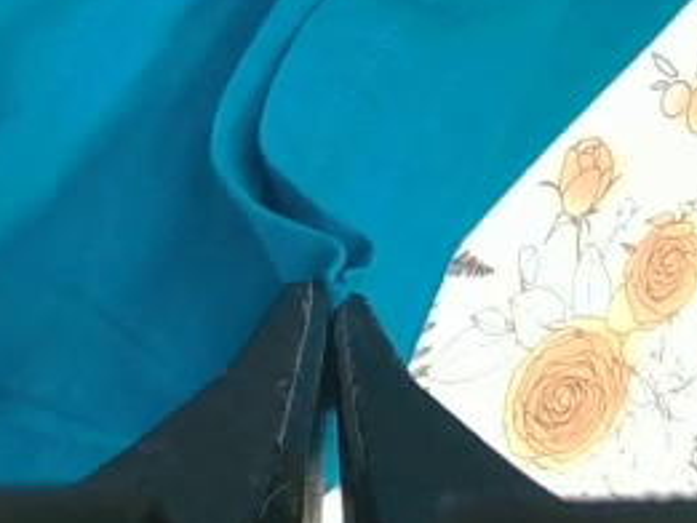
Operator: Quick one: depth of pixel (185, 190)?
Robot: Approximately 19.3 centimetres.
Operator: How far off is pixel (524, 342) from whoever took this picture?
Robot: Approximately 25.7 centimetres.
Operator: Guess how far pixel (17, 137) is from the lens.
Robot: Approximately 17.5 centimetres.
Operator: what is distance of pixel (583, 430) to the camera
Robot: Approximately 27.5 centimetres.
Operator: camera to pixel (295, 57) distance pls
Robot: Approximately 19.1 centimetres.
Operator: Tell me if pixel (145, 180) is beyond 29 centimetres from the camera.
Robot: No.
